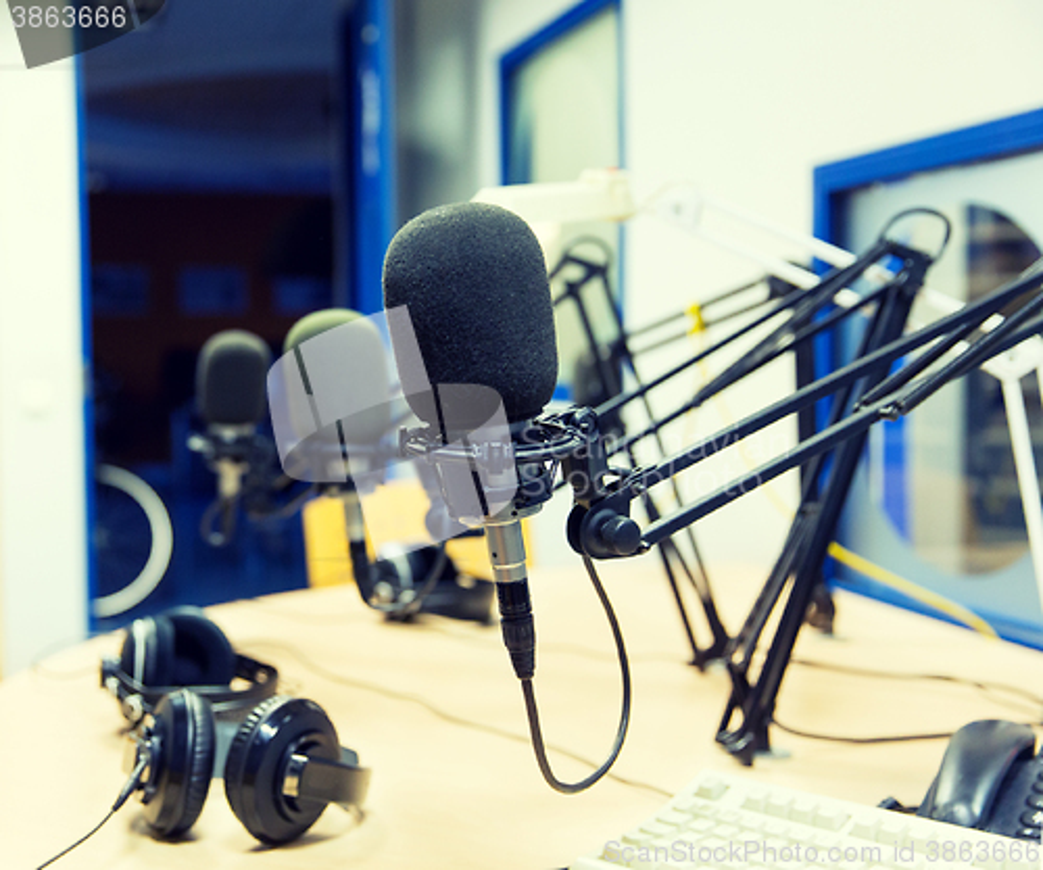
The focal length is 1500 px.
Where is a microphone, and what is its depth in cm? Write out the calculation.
Pixel: (480, 378)
Endpoints: (455, 207), (522, 679)
Span in the image = √((522 − 455)² + (679 − 207)²) = 477 px
True span ≈ 28.8 cm
Depth = focal length × true span / span in the image = 1500 × 28.8 / 477 = 90.6 cm
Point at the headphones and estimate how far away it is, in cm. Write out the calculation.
Pixel: (253, 766)
Endpoints: (134, 760), (368, 772)
Span in the image = √((368 − 134)² + (772 − 760)²) = 234 px
True span ≈ 16.5 cm
Depth = focal length × true span / span in the image = 1500 × 16.5 / 234 = 105.8 cm
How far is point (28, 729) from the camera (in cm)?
129.9
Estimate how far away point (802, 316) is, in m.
1.348
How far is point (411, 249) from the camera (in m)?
0.900
